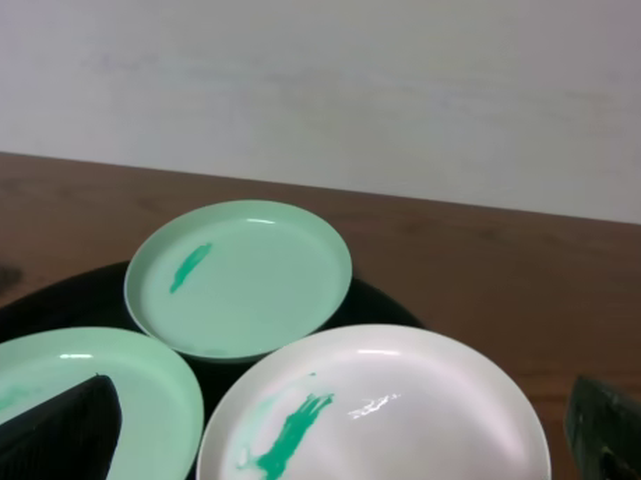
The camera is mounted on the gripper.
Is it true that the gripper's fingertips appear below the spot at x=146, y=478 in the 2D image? no
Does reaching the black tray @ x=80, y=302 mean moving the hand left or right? left
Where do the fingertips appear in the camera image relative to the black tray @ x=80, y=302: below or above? below
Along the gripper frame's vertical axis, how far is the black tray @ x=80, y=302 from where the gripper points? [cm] 12.1 cm down
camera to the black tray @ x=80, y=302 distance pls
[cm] 36.8 cm
